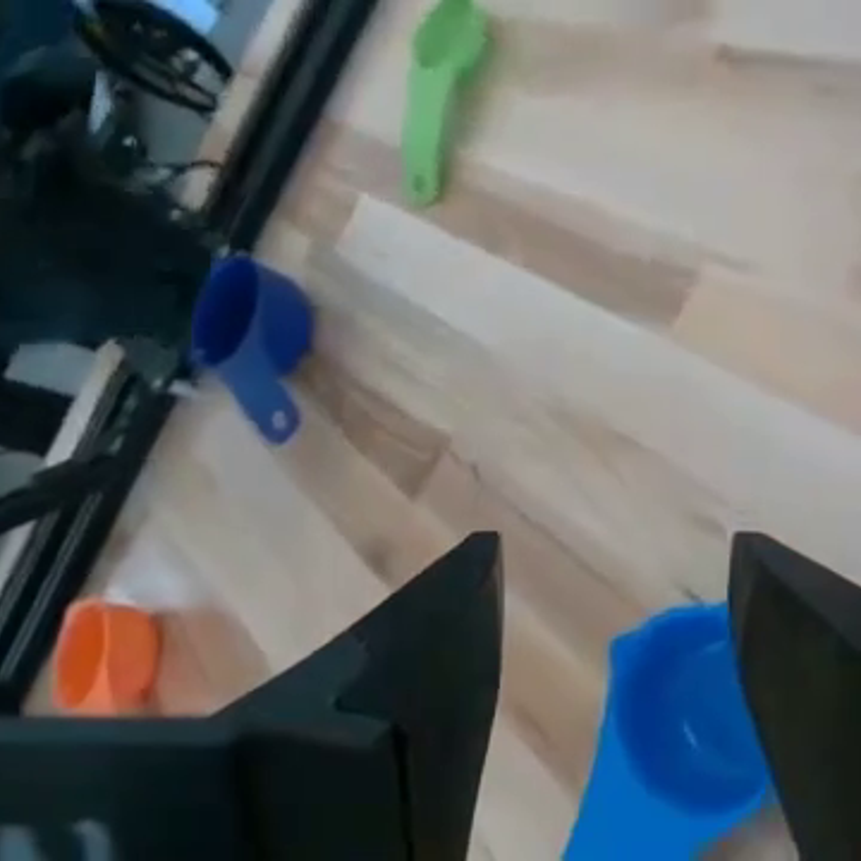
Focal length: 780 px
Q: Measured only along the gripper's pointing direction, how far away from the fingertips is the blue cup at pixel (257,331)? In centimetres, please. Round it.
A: About 36 centimetres
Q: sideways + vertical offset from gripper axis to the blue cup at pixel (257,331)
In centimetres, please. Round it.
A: Left 19 centimetres, then down 5 centimetres
